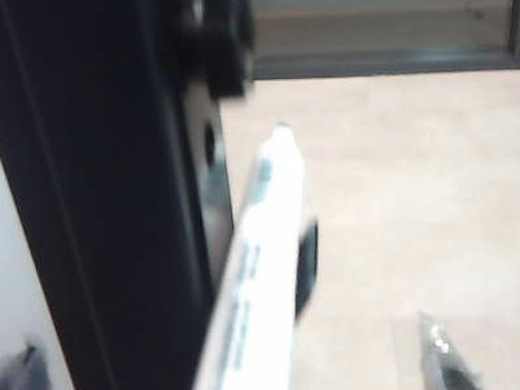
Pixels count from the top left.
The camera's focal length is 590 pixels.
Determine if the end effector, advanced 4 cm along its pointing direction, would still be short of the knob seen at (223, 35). No.
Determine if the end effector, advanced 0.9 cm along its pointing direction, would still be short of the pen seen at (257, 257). Yes.
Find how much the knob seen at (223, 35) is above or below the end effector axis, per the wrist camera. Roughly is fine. Up 5 cm.
